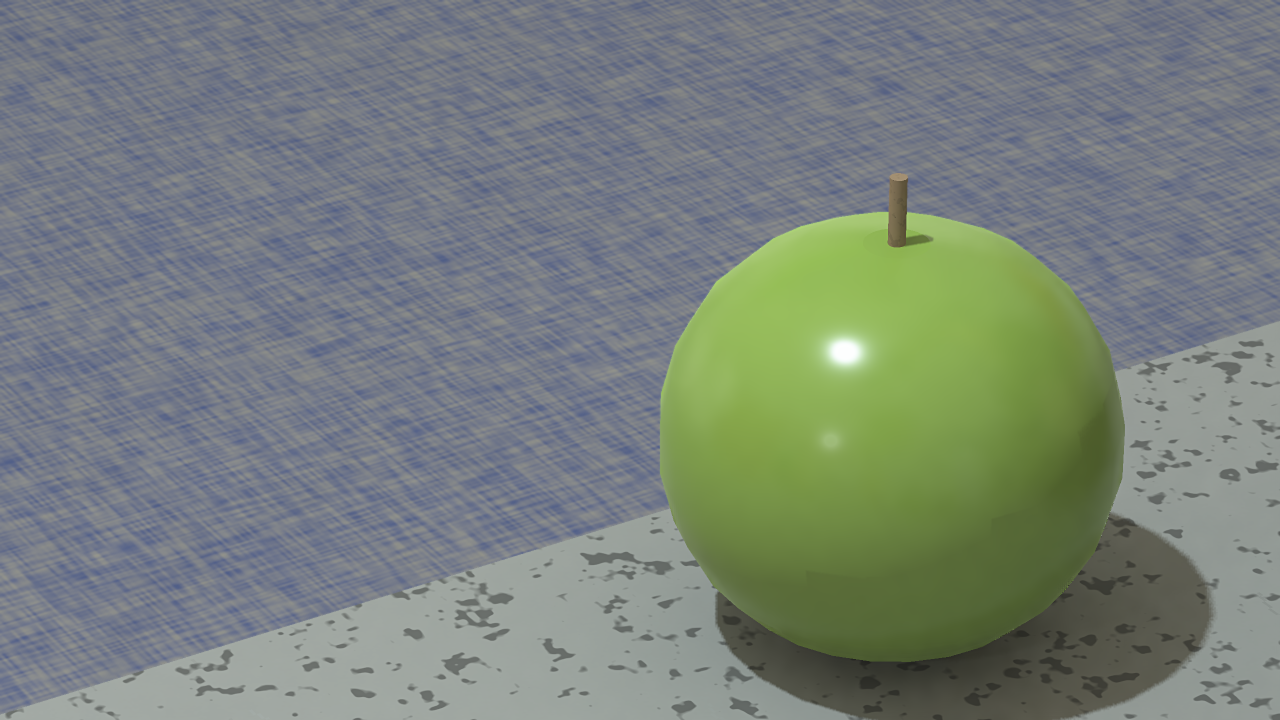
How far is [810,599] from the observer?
70.1 cm

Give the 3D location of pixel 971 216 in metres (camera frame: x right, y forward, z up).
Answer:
(0.161, 2.500, 0.070)

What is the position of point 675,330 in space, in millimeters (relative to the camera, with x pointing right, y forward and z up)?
(17, 2392, 14)

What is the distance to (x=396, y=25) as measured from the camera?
269.8 cm

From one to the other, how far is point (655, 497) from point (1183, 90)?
50.6 centimetres

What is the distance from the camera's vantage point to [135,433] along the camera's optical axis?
7.551ft

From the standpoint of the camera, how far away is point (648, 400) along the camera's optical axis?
7.647ft

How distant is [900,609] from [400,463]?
5.199ft

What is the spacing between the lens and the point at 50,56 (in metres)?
2.66

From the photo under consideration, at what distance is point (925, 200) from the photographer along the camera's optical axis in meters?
2.52

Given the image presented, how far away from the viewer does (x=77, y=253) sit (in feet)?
8.07

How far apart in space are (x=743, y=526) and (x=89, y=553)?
5.011 ft

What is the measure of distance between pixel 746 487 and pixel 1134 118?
6.305 ft

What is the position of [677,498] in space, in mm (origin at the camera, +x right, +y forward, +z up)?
(5, 712, -19)

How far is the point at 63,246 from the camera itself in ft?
8.09

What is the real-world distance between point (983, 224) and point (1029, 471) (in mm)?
1802

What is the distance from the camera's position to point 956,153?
8.408ft
